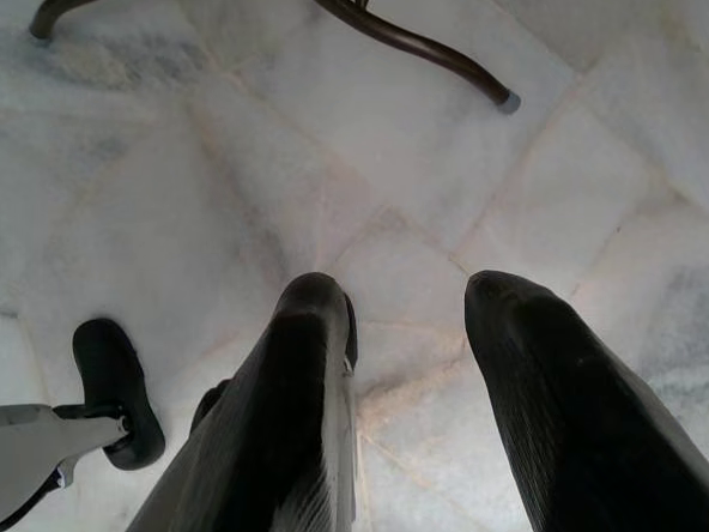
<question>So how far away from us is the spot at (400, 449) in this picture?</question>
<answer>around 62.7 cm</answer>
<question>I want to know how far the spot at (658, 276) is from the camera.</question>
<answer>around 62.4 cm</answer>
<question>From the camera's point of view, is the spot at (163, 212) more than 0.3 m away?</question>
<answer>yes</answer>
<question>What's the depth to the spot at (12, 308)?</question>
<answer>around 63.9 cm</answer>
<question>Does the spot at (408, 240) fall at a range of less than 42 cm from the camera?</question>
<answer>no</answer>
